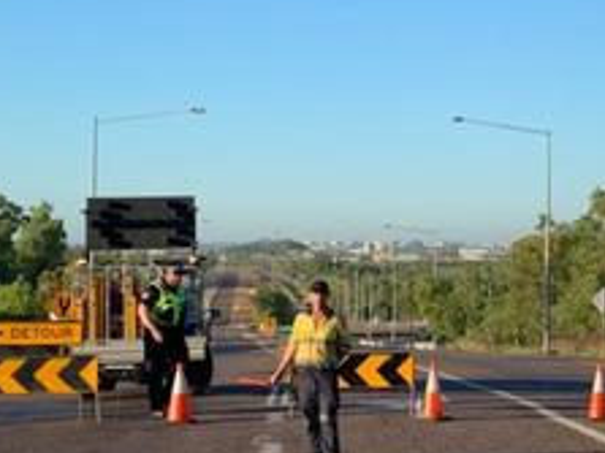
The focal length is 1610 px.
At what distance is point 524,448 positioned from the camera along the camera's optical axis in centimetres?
1602

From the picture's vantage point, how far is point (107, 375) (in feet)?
76.5

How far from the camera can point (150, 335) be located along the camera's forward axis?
20.8 metres

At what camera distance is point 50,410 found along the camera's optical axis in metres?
22.7

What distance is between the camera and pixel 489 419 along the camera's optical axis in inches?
783

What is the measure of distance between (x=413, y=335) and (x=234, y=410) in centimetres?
691

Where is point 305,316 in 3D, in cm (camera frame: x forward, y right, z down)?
(1459, 3, 81)

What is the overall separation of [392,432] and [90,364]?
402cm

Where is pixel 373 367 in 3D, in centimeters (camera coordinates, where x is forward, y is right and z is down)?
(1967, 86, 172)

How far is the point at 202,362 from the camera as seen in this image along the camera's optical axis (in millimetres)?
24969

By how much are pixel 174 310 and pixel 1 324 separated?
2.99m

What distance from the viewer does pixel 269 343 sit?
71203 mm

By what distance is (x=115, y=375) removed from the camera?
77.0 ft

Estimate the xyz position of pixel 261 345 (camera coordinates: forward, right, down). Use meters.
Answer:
(66.25, -1.61, 4.86)

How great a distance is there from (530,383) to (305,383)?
1597 centimetres

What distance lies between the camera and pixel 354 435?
17.7 meters
